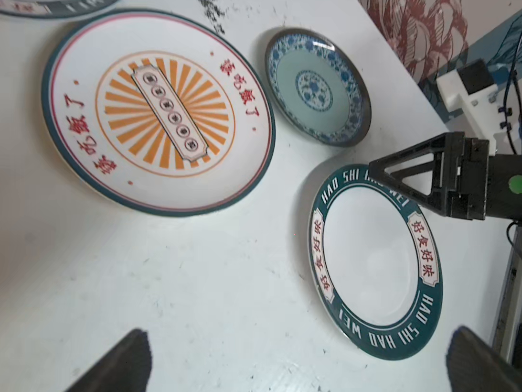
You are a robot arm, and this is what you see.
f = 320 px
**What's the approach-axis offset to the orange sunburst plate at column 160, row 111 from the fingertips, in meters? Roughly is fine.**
0.20 m

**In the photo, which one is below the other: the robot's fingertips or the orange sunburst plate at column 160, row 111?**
the robot's fingertips

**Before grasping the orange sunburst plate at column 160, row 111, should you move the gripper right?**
no

